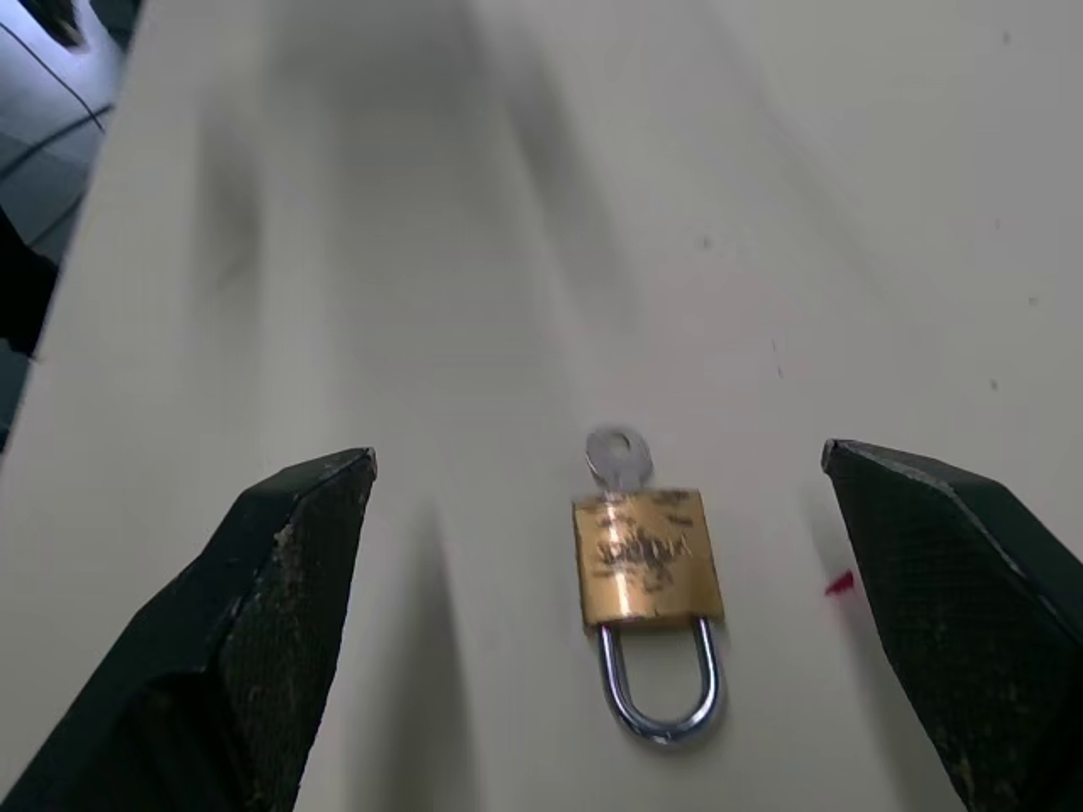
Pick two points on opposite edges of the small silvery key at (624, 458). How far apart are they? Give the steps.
Physical span ≈ 1.3 cm
Opposite edges: (586, 458), (650, 458)
Apparent span = 650 − 586 = 64 px
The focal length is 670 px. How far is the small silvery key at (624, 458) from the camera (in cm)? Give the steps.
Distance from the camera = focal length × physical span ÷ apparent span = 670 × 1.3 ÷ 64 = 13.6 cm
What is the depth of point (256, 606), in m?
0.063
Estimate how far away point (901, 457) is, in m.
0.089
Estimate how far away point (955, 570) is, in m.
0.071
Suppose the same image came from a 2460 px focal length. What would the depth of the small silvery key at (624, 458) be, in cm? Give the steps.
Distance from the camera = focal length × physical span ÷ apparent span = 2460 × 1.3 ÷ 64 = 50.0 cm
